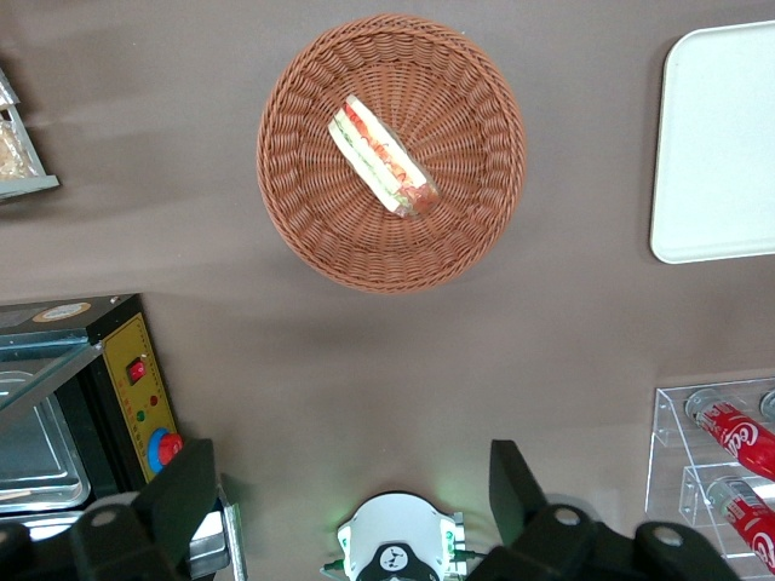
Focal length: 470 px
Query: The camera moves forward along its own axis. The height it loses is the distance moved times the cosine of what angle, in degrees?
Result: 19°.
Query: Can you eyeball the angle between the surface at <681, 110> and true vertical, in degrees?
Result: 90°.
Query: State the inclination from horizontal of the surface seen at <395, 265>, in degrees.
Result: 51°.
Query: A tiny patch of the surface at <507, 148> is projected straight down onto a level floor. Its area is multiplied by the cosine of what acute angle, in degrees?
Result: 60°.
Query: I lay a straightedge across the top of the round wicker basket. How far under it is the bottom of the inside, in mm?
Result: 48 mm.
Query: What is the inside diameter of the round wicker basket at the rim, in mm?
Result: 274 mm.
